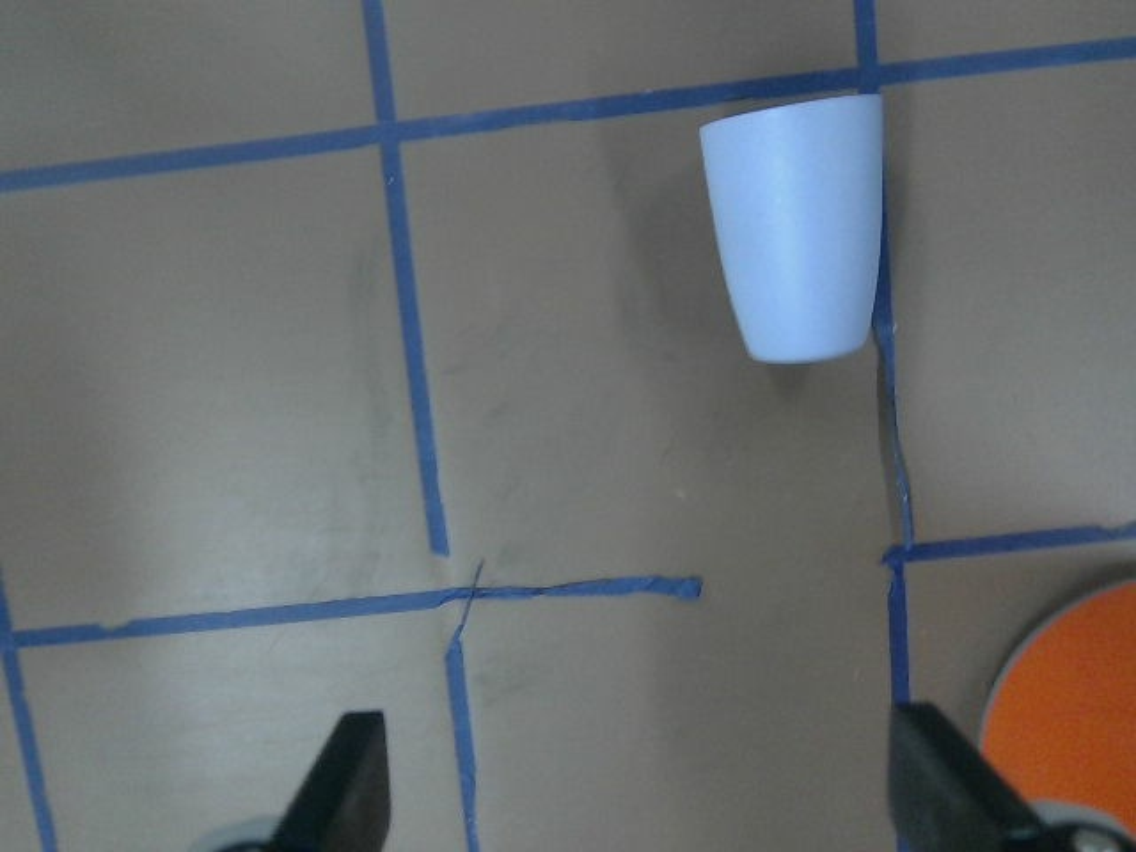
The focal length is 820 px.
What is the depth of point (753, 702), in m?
0.447
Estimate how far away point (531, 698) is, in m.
0.449
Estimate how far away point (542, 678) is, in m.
0.447
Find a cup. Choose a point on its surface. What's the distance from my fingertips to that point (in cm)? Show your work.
Where the fingertips would meet: at (632, 725), depth ≈ 16.0 cm
Cup: at (794, 173), depth ≈ 34.1 cm
Ahead = object depth − fingertip depth = 34.1 − 16.0 = 18.1 cm
Right of the fingertips ≈ 8.0 cm
Down from the fingertips ≈ -16.4 cm
Straight-line distance = √(ahead² + right² + down²) = √(18.1² + 8.0² + (-16.4)²) = 25.7 cm
